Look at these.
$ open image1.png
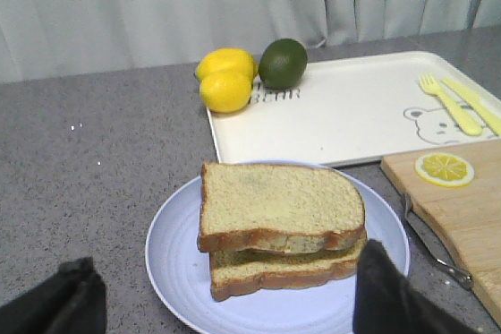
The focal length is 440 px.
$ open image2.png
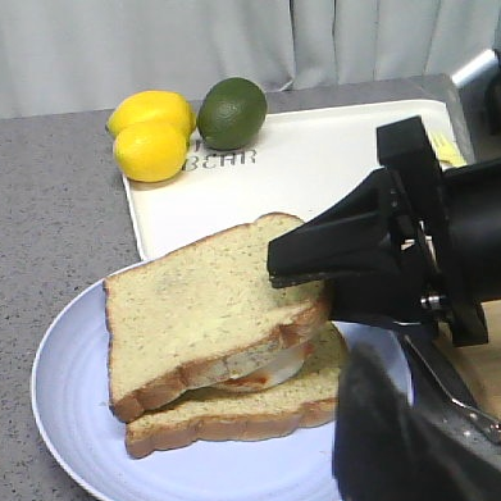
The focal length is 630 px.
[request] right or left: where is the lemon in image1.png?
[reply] Right
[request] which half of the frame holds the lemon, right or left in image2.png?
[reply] Left
